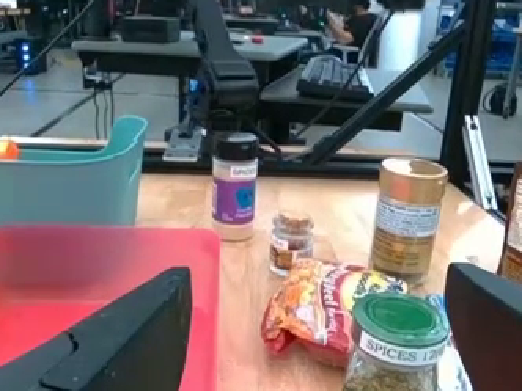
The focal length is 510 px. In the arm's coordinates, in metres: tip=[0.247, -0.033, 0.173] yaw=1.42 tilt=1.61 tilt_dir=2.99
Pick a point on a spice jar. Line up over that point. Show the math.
Spice jar: at (398, 327)
Going straight down, the gripper lands: below the image
Gap right in the image ≈ 0.050 m
Gap up in the image ≈ 0.093 m
Image right, in the arm's axes = (cos(yaw), sin(yaw)) = (cos(1.42), sin(1.42)) = (0.150, 0.989)
Image up, in the arm's axes = (-sin(yaw), cos(yaw)) = (-0.989, 0.150)
Move = gap right · image right + gap up · image up = 0.050 · (0.150, 0.989) + 0.093 · (-0.989, 0.150) = (-0.084, 0.063) m
Target = tip + move = (0.247, -0.033) + (-0.084, 0.063) = (0.163, 0.030) m
Distance to move = √((-0.084)² + 0.063²) = 0.105 m
Already lined up (within 0.02 m)? 0.105 ≥ 0.02, so no
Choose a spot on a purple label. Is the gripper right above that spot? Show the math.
Purple label: at (230, 192)
Going straight down, the gripper lands: below the image
Gap right in the image ≈ -0.045 m
Gap up in the image ≈ 0.406 m
Image right, in the arm's axes = (cos(yaw), sin(yaw)) = (cos(1.42), sin(1.42)) = (0.150, 0.989)
Image up, in the arm's axes = (-sin(yaw), cos(yaw)) = (-0.989, 0.150)
Move = gap right · image right + gap up · image up = -0.045 · (0.150, 0.989) + 0.406 · (-0.989, 0.150) = (-0.408, 0.016) m
Target = tip + move = (0.247, -0.033) + (-0.408, 0.016) = (-0.161, -0.017) m
Distance to move = √((-0.408)² + 0.016²) = 0.408 m
Lined up (within 0.02 m)? 0.408 ≥ 0.02, so no
